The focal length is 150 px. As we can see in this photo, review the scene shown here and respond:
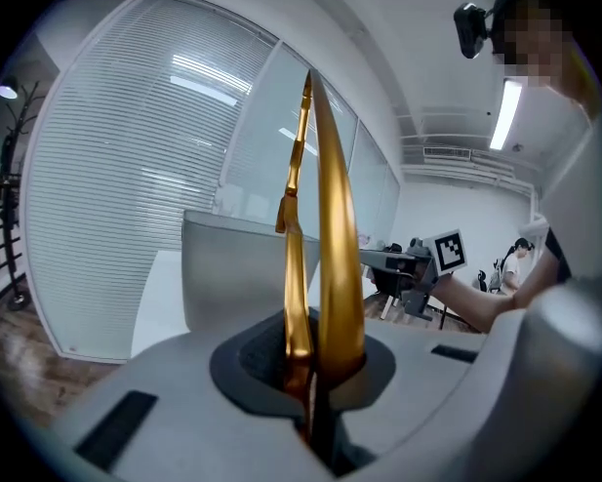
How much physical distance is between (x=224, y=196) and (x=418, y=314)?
87.1cm

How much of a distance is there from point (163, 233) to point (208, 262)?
0.586 metres

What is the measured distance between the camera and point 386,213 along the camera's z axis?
2.423m

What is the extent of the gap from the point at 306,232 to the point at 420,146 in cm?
326.8

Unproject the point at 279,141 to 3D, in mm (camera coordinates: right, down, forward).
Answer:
(-133, -622, 811)

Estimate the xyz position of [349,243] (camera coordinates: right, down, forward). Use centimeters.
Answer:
(2.3, 0.1, 6.8)

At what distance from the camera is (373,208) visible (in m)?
1.954

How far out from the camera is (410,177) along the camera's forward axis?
9.010 feet

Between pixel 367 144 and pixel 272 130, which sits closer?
pixel 272 130

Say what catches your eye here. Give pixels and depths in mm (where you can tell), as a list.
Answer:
- bin [231,273]: 254 mm
- hanger [330,234]

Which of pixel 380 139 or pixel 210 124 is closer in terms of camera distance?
pixel 210 124

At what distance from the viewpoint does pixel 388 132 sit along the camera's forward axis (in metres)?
1.875

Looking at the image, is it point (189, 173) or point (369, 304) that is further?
point (369, 304)

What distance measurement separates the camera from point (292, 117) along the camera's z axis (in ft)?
2.657

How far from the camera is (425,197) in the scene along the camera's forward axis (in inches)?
100.01

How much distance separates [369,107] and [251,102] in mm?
1641

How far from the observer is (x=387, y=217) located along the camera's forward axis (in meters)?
2.514

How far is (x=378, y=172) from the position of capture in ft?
6.050
